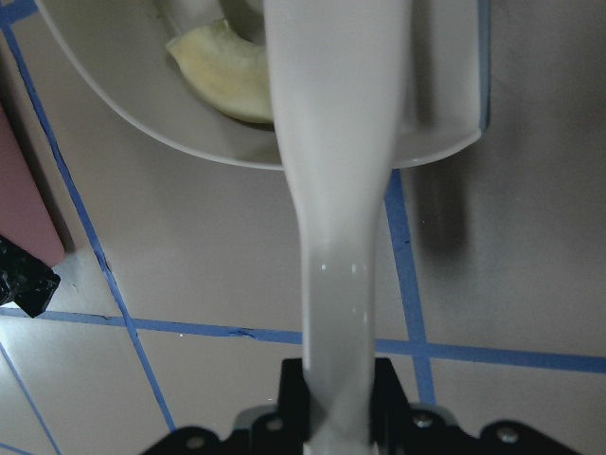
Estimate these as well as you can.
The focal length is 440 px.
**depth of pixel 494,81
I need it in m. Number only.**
0.178

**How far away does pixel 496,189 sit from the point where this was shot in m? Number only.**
0.194

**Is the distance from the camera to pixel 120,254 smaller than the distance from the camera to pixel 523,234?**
no

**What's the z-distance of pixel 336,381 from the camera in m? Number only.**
0.133

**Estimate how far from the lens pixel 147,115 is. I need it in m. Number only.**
0.180

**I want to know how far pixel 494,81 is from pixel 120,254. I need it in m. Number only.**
0.271

